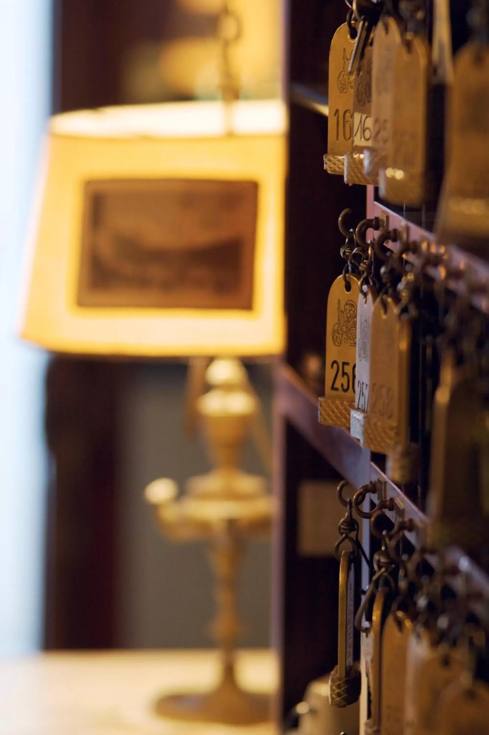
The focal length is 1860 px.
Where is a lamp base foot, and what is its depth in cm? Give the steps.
Location: (217, 706)
Endpoints: (155, 706), (268, 706)
Apparent span = 268 - 155 = 113 px
True span ~ 10.8 cm
Distance from the camera = focal length * true span / apparent span = 1860 * 10.8 / 113 = 177.8 cm
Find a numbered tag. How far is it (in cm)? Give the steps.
Location: (407, 125)
Endpoints: (402, 203), (414, 35)
Apparent span = sqrt((414 - 402)**2 + (203 - 35)**2) = 168 px
True span ~ 9.2 cm
Distance from the camera = focal length * true span / apparent span = 1860 * 9.2 / 168 = 101.9 cm
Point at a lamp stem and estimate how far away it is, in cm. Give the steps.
Location: (226, 594)
Endpoints: (226, 520), (229, 682)
Apparent span = sqrt((229 - 226)**2 + (682 - 520)**2) = 162 px
True span ~ 15.6 cm
Distance from the camera = focal length * true span / apparent span = 1860 * 15.6 / 162 = 179.1 cm
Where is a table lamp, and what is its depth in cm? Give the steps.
Location: (175, 294)
Endpoints: (144, 109), (241, 722)
Apparent span = sqrt((241 - 144)**2 + (722 - 109)**2) = 621 px
True span ~ 55.6 cm
Distance from the camera = focal length * true span / apparent span = 1860 * 55.6 / 621 = 166.5 cm
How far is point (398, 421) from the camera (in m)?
1.050
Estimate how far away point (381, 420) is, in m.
1.067
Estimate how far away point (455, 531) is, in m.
0.961
